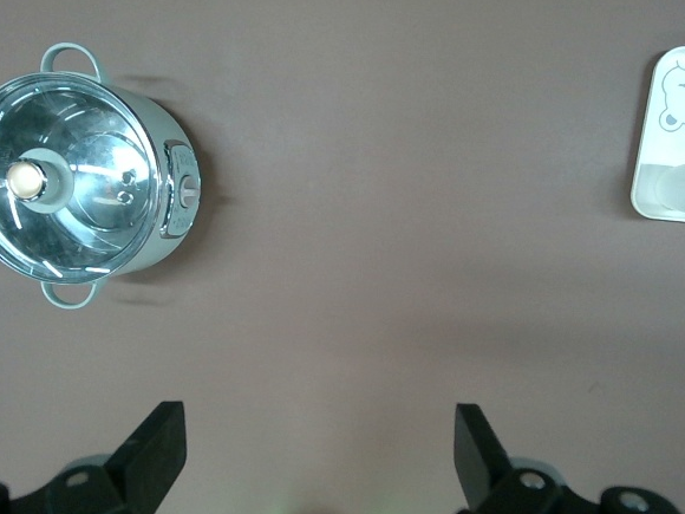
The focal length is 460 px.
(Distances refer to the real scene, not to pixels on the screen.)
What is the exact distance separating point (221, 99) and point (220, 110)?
1.5 centimetres

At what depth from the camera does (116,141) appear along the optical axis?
606 millimetres

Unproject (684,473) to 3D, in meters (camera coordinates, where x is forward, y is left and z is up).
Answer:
(0.660, -0.501, -0.317)

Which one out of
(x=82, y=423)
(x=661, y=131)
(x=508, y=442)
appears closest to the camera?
(x=661, y=131)

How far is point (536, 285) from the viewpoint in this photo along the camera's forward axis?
2.097ft

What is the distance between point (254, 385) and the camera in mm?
690

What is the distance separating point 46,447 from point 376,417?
1.726ft

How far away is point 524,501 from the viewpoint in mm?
99

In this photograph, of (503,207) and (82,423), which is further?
(82,423)

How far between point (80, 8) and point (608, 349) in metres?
0.882

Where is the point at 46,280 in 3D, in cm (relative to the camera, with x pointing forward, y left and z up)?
(54.2, 35.0, -2.8)

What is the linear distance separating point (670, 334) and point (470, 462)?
66.3 centimetres

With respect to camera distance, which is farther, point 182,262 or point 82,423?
point 82,423

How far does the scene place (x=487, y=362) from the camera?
659 mm

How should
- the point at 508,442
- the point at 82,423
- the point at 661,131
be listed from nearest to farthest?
the point at 661,131
the point at 508,442
the point at 82,423

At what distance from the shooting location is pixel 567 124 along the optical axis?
1.993 ft

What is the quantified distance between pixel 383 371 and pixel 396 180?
278mm

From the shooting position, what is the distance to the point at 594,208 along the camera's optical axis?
61.9 centimetres

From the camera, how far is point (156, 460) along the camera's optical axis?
13.1cm

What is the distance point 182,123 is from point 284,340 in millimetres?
343

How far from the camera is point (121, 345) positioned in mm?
696

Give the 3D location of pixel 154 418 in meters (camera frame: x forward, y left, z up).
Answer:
(0.139, 0.057, -0.049)

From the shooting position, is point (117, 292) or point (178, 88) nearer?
point (178, 88)
